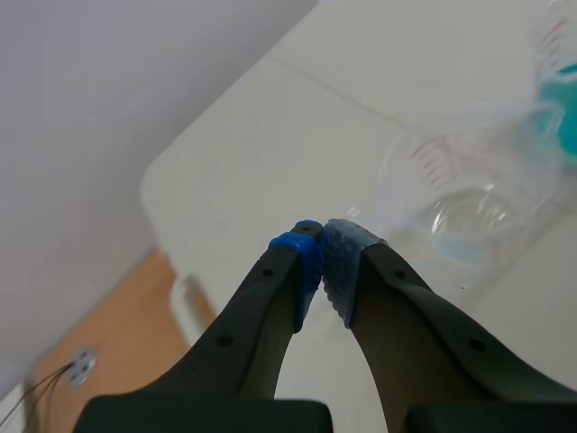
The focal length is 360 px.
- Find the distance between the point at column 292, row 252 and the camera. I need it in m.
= 0.105
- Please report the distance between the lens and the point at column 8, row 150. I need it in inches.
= 21.2
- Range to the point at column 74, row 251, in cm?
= 69.3
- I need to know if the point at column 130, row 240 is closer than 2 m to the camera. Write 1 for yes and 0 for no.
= 1
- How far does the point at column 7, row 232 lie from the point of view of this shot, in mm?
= 604
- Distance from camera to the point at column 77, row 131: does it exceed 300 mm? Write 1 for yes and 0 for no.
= 1
